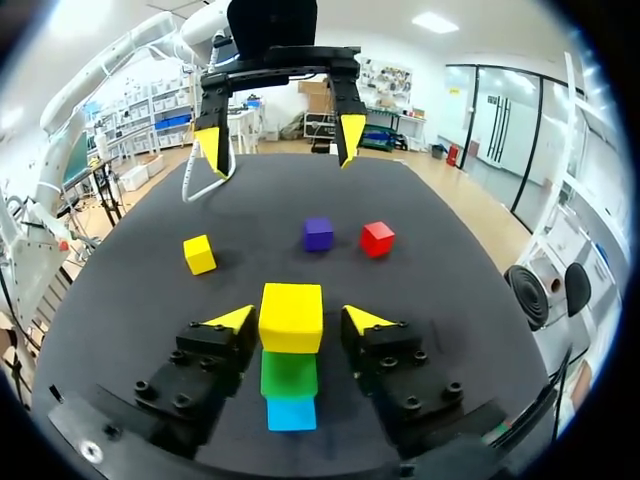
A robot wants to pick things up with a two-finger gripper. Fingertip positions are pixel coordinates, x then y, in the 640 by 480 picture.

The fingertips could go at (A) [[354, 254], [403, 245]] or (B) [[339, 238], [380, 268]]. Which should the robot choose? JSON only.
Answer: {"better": "A", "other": "misses"}

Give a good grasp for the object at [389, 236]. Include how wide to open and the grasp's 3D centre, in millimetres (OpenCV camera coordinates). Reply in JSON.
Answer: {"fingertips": [[350, 233], [389, 260]], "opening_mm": 67, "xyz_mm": [80, 17, 261]}

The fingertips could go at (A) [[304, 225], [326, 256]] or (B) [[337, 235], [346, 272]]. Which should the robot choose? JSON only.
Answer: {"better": "A", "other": "slips"}

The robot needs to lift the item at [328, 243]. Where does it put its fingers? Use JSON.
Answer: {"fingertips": [[292, 241], [340, 238]]}

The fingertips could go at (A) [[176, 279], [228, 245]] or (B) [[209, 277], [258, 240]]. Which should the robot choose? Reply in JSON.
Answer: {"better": "A", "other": "slips"}

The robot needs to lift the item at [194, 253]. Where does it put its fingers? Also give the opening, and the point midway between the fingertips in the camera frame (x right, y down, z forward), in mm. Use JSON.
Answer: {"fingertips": [[181, 265], [222, 253]], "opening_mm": 53, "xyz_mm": [-124, 33, 229]}

